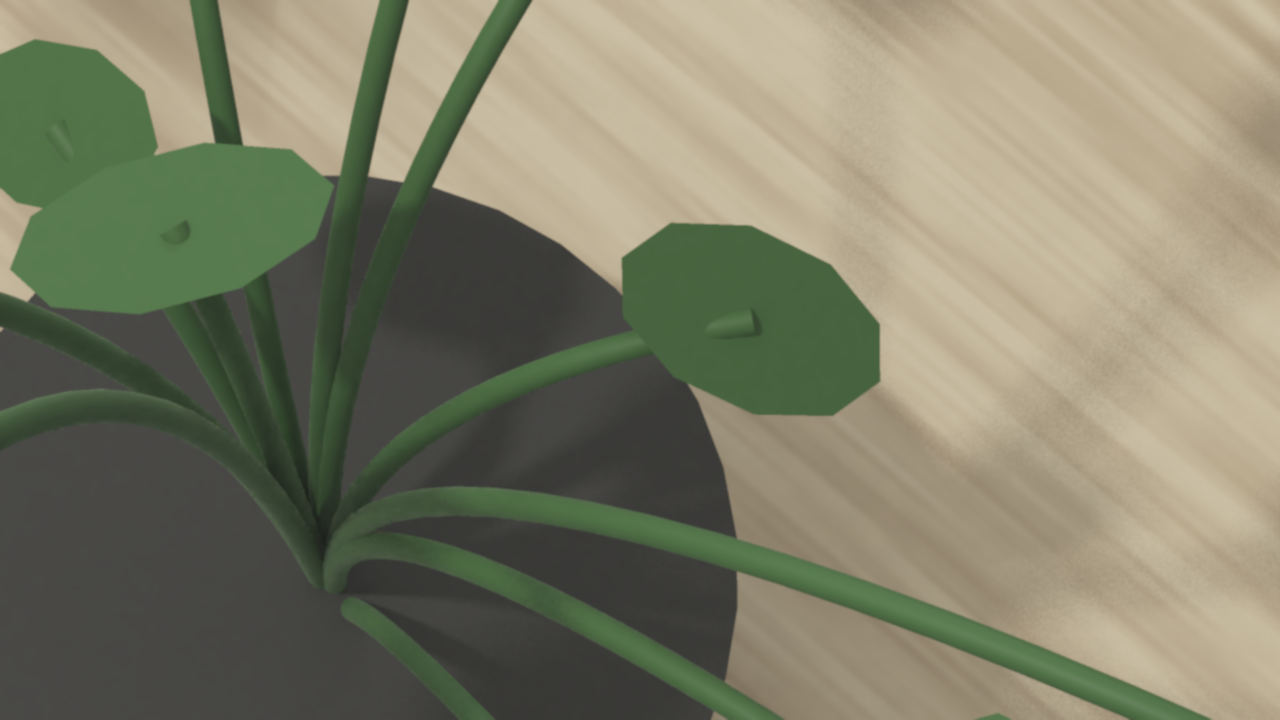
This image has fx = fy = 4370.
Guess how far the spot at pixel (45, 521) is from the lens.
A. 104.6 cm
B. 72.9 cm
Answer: B
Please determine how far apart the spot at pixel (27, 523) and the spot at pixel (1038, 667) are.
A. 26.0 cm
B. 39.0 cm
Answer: A
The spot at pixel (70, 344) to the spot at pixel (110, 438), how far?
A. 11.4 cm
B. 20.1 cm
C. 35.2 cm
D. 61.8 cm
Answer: B
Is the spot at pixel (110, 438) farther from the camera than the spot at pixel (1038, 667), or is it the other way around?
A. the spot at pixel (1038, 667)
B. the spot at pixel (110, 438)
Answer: B
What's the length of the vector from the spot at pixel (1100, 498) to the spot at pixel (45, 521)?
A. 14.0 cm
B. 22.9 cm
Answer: B
